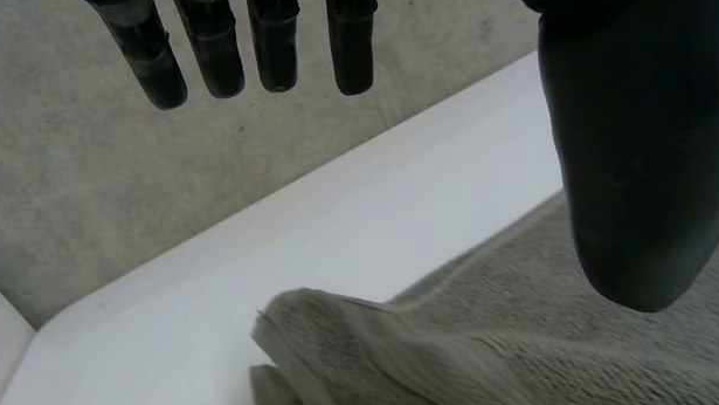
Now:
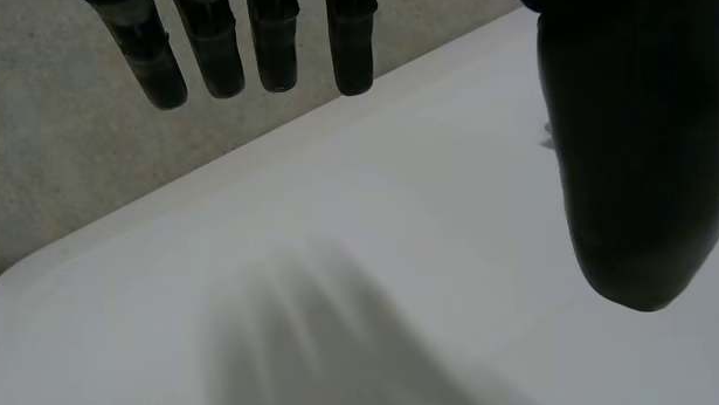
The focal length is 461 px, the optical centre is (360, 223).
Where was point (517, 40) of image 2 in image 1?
[537, 86]
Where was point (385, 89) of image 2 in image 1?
[404, 133]
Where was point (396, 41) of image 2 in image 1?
[417, 87]
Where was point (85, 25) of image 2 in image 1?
[123, 87]
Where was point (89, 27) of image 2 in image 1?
[127, 89]
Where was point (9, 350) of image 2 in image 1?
out of view
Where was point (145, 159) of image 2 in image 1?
[178, 211]
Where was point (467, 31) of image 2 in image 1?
[485, 74]
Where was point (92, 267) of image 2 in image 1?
[133, 324]
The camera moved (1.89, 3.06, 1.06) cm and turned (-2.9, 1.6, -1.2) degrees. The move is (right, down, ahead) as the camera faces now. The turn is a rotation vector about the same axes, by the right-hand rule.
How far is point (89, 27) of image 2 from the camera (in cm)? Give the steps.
Match in image 1: (127, 89)
Lens distortion: small
Without the rotation = (127, 89) rotated by (2.9, -1.6, 1.2) degrees = (110, 56)
Disparity in y = 56 - 27 = 29 px
Pixels from centre = 56 - 223 = -167 px
Depth = (focal length * move down - pixels from centre * move ahead) / disparity = (461 * 3.06 - (-167) * 1.06) / 29 = (1410.66 - (-177.02)) / 29 = 1587.68 / 29 = 54.7 cm
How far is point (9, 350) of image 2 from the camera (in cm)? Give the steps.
Match in image 1: out of view, so can't triangulate
Estimated depth ≈ 37.2 cm
